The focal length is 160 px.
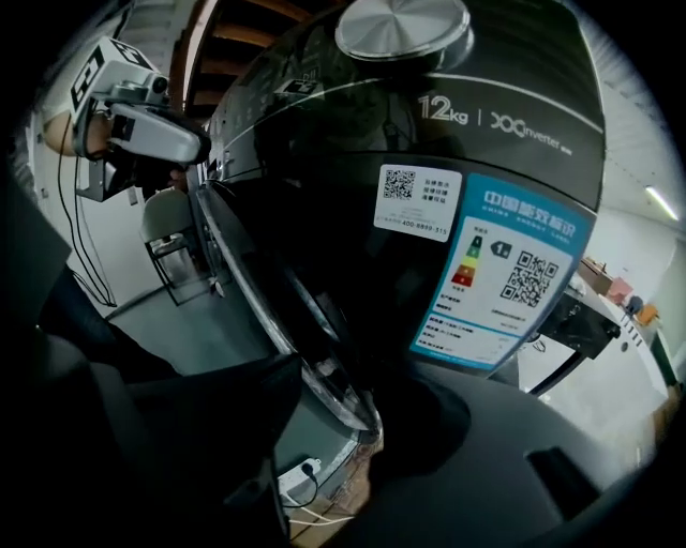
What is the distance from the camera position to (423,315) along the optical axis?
0.294ft

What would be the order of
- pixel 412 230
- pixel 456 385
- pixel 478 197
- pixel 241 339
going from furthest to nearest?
1. pixel 241 339
2. pixel 456 385
3. pixel 412 230
4. pixel 478 197

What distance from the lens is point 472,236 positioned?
60 mm

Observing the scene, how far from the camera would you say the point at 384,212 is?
7.9cm

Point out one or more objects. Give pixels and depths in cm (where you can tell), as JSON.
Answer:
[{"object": "silver dial", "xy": [403, 26]}, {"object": "door", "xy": [353, 268], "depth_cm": 10.9}, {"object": "white code sticker", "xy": [417, 201], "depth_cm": 6.8}, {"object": "blue energy label", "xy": [504, 282]}]

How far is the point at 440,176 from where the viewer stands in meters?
0.057

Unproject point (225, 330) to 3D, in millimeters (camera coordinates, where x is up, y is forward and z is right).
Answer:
(-304, 796, -662)

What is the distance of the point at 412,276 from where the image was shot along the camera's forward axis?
85mm

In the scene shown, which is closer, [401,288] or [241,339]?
[401,288]

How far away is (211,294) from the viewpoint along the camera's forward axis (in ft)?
3.447

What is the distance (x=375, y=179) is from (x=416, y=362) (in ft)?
0.435

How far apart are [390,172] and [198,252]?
1332mm

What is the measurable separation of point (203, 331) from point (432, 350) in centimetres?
114.2

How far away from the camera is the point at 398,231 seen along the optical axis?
3.11 inches

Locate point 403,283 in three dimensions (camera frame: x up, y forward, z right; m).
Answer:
(-0.003, 0.089, 0.036)

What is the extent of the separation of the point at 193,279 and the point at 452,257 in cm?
185.6

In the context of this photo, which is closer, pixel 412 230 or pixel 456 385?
pixel 412 230

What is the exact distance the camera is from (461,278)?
0.230ft
